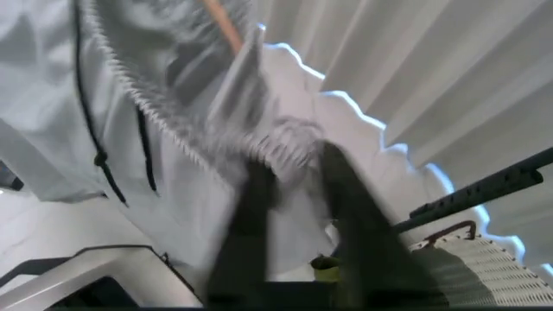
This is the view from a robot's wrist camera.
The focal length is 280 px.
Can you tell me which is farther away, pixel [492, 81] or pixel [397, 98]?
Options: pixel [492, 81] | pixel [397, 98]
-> pixel [397, 98]
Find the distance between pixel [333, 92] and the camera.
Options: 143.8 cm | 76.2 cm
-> 143.8 cm
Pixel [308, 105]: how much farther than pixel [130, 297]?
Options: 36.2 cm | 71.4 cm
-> 71.4 cm
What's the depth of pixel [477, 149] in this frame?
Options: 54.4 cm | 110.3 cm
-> 110.3 cm
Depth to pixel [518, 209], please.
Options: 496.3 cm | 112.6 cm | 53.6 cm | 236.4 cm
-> 112.6 cm
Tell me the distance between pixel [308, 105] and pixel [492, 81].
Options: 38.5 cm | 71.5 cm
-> 71.5 cm
